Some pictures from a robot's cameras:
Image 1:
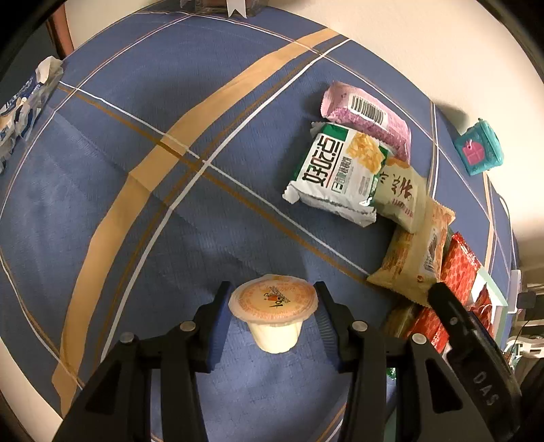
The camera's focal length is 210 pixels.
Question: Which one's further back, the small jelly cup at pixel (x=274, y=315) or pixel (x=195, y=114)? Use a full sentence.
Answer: Comparing the small jelly cup at pixel (x=274, y=315) with pixel (x=195, y=114), the object at greater depth is pixel (x=195, y=114).

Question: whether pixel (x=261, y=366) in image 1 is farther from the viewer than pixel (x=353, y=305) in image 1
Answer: no

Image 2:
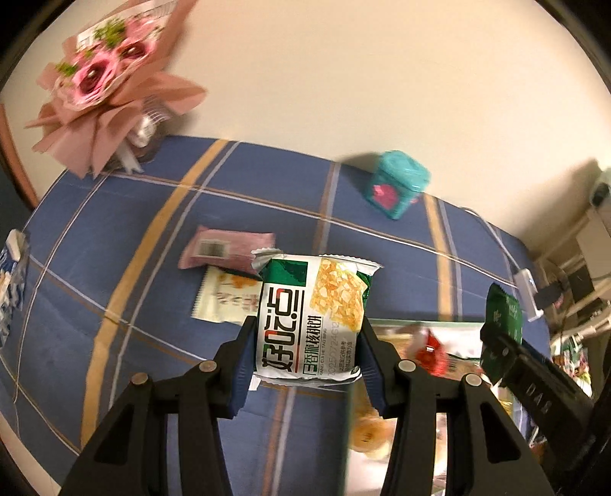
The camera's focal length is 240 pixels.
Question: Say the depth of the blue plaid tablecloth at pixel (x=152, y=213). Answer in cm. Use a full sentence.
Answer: The blue plaid tablecloth at pixel (x=152, y=213) sits 29.4 centimetres from the camera.

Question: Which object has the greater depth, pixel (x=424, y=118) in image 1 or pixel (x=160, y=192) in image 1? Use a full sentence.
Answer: Depth comparison of pixel (x=424, y=118) in image 1 and pixel (x=160, y=192) in image 1: the farther is pixel (x=424, y=118) in image 1.

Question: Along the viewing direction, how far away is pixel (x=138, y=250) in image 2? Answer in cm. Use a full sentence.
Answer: Looking through the camera, pixel (x=138, y=250) in image 2 is about 26.2 centimetres away.

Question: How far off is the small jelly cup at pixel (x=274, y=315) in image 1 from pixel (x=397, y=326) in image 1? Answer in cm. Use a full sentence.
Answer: In the real scene, pixel (x=397, y=326) in image 1 and the small jelly cup at pixel (x=274, y=315) in image 1 are separated by 11.1 centimetres, point to point.

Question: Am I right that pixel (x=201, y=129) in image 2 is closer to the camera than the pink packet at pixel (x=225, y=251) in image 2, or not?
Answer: no

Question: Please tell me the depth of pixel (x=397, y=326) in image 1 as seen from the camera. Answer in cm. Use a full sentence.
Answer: The estimated depth of pixel (x=397, y=326) in image 1 from the camera is 13.1 centimetres.

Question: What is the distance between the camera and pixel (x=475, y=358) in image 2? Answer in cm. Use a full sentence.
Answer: Along the camera's viewing axis, pixel (x=475, y=358) in image 2 is 26.5 centimetres out.

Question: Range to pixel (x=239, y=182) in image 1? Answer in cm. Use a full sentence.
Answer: The picture puts pixel (x=239, y=182) in image 1 at a depth of 13.9 centimetres.

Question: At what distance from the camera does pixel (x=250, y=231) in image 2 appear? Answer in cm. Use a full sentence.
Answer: Relative to the camera, pixel (x=250, y=231) in image 2 sits at a depth of 30.6 centimetres.

